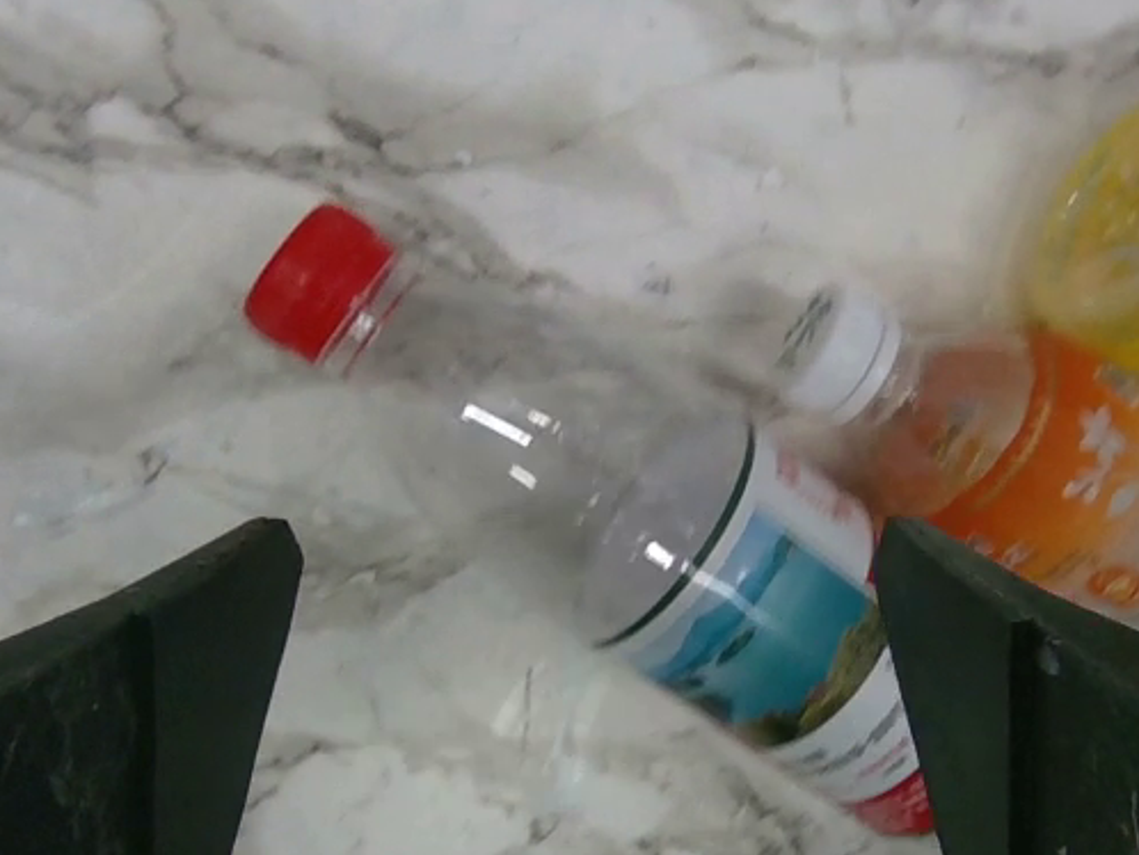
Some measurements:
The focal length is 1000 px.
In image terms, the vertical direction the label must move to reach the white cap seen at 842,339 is up.
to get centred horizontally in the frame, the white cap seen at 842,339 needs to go left.
